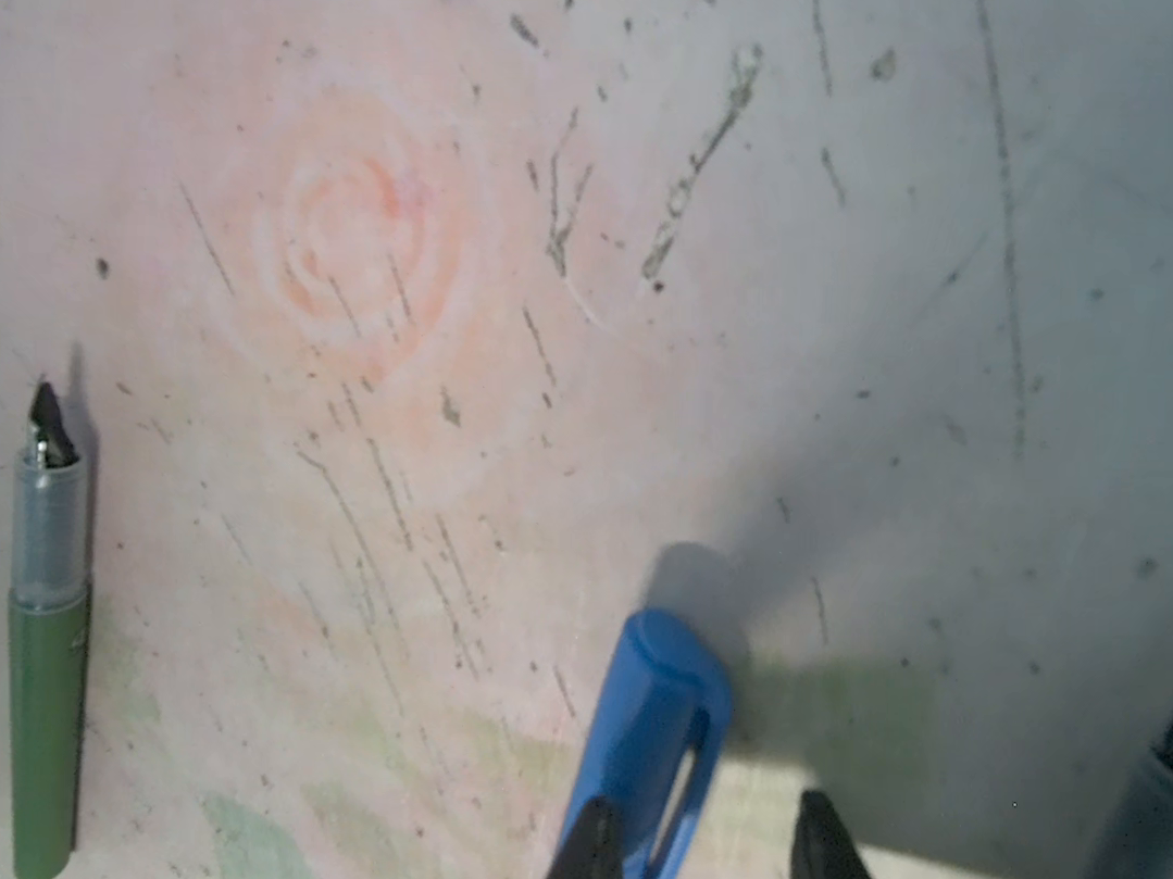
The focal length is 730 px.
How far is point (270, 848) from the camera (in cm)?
14.8
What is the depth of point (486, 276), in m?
0.101
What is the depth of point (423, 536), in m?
0.115
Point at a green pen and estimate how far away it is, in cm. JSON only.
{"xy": [50, 522], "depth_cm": 13.7}
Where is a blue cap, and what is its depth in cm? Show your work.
Location: (666, 702)
Edge pixels: (582, 760), (702, 800)
Span in the image = √((702 − 582)² + (800 − 760)²) = 126 px
True span ≈ 1.8 cm
Depth = focal length × true span ÷ span in the image = 730 × 1.8 ÷ 126 = 10.4 cm
